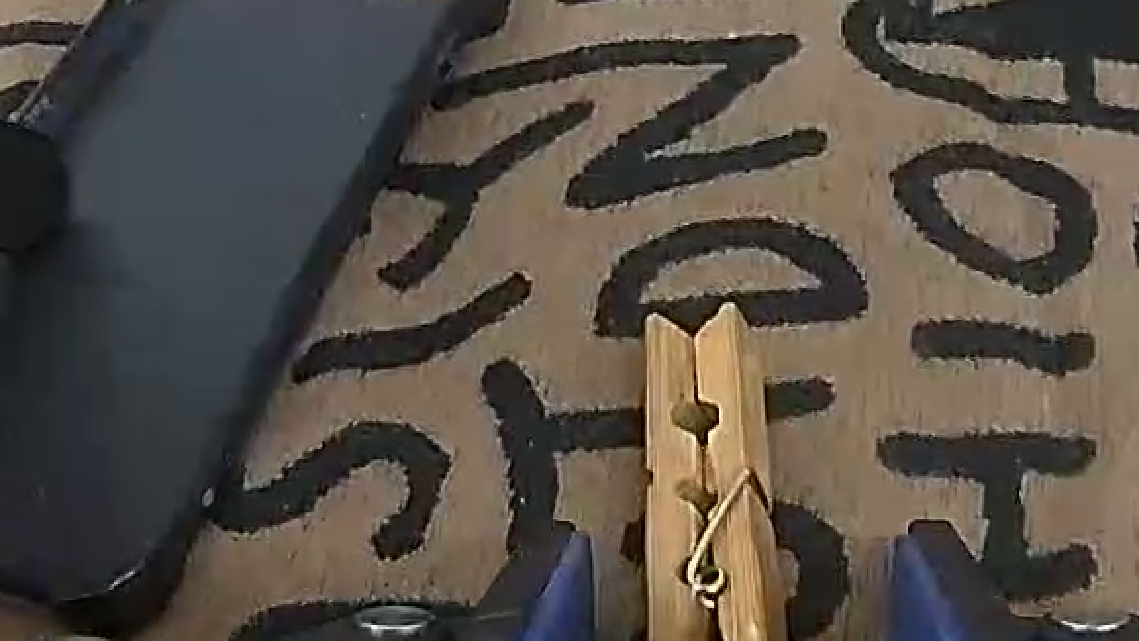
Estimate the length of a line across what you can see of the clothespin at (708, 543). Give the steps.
Actual size ≈ 1.4 cm
Opposite edges: (646, 546), (777, 540)
Apparent size = √((777 − 646)² + (546 − 540)²) = 131 px
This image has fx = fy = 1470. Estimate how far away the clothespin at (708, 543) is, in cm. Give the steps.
Distance from the camera = focal length × actual size / apparent size = 1470 × 1.4 / 131 = 15.7 cm
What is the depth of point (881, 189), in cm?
20.4
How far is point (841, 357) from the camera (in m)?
0.183
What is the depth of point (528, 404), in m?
0.179
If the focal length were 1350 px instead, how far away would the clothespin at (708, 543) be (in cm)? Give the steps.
Distance from the camera = focal length × actual size / apparent size = 1350 × 1.4 / 131 = 14.4 cm
